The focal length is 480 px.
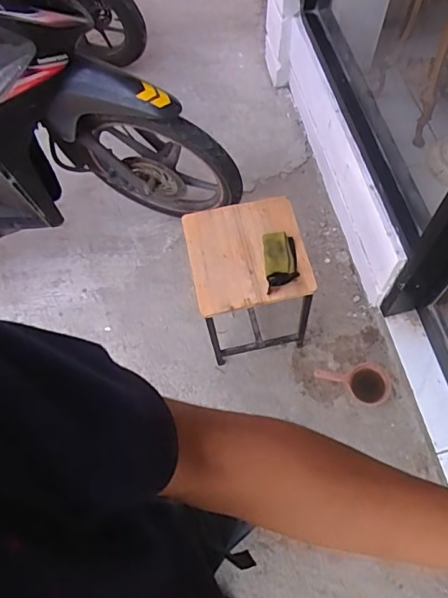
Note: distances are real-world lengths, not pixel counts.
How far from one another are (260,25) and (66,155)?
4.110ft

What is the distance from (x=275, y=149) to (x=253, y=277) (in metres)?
0.867

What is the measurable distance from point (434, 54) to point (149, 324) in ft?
4.725

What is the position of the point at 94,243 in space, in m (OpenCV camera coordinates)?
(-0.443, -0.197, 1.722)

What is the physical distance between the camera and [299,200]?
70.11 inches

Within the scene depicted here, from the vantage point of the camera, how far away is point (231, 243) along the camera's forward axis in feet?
3.969

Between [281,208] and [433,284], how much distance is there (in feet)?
1.629

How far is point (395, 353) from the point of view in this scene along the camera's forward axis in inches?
57.65

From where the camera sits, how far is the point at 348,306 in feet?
5.107

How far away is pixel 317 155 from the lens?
181.2 cm

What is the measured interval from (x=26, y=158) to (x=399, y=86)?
1412 mm

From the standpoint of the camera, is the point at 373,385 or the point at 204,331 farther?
the point at 204,331

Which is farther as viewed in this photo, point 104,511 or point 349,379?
point 349,379

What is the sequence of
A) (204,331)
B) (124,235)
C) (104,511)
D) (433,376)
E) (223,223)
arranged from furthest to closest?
(124,235)
(204,331)
(433,376)
(223,223)
(104,511)

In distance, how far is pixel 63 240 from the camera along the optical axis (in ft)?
5.685

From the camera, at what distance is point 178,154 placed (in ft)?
4.791

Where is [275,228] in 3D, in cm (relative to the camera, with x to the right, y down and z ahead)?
(13.5, -18.2, 121.6)

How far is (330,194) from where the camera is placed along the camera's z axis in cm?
173.9

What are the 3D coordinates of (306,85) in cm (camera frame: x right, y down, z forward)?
(34.0, -87.7, 188.2)

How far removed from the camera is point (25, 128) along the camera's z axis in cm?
127.8

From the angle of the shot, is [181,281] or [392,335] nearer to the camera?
[392,335]

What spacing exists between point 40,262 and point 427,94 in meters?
1.568

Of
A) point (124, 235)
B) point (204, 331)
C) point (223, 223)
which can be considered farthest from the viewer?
point (124, 235)
